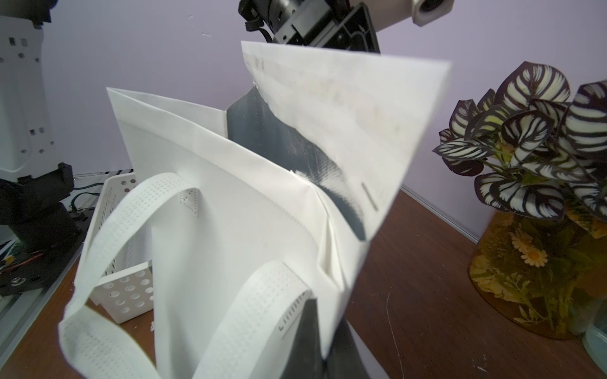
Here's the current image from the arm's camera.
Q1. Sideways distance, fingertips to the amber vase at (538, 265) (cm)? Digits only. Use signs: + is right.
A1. 27.3

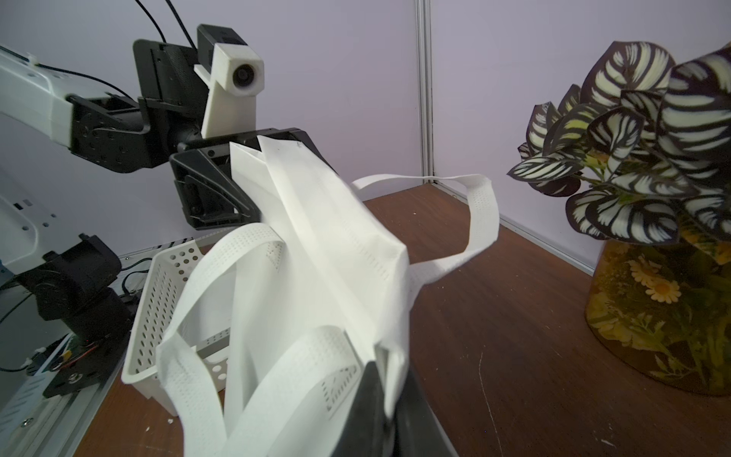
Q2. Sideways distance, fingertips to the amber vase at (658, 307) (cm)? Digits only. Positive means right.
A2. 27.1

